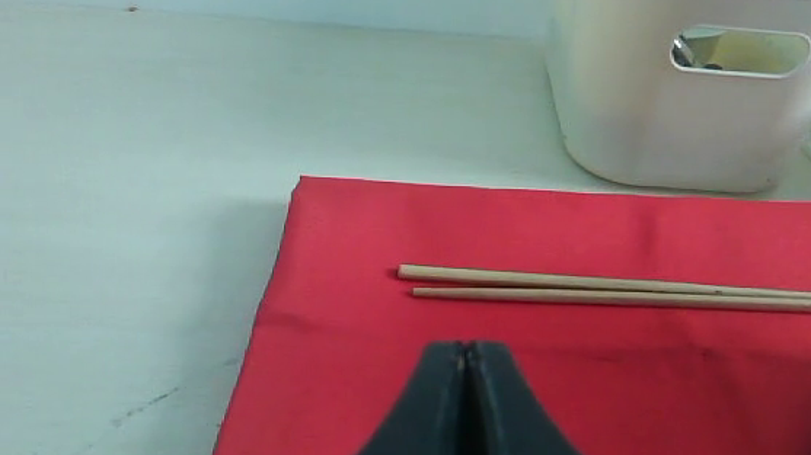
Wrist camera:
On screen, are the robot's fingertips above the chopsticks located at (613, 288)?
No.
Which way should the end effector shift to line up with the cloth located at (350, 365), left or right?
Left!
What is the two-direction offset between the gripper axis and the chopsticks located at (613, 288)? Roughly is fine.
Shift 3 in right and 4 in down.
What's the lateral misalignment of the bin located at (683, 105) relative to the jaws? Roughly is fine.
Looks like 5 in right.
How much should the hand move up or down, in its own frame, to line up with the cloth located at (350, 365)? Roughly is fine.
Shift 4 in down.
